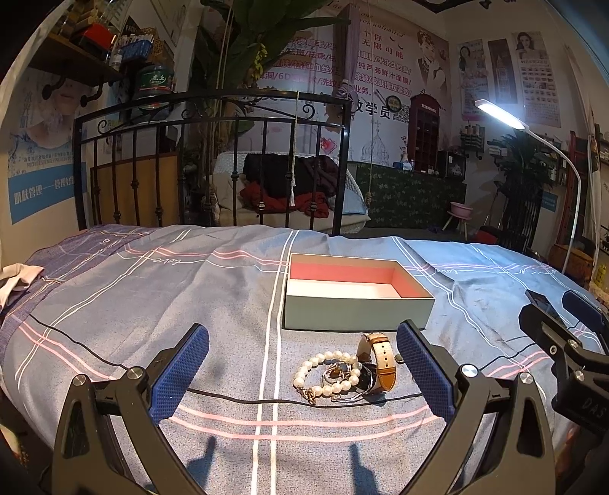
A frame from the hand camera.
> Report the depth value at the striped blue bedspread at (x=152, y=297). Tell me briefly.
It's about 0.30 metres away.
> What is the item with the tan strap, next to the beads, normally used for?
Telling the time
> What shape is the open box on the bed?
It is rectangular with low, straight sides.
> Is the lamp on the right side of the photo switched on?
Yes, its head is glowing bright white.
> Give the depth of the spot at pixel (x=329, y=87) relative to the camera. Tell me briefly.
Roughly 2.26 metres.
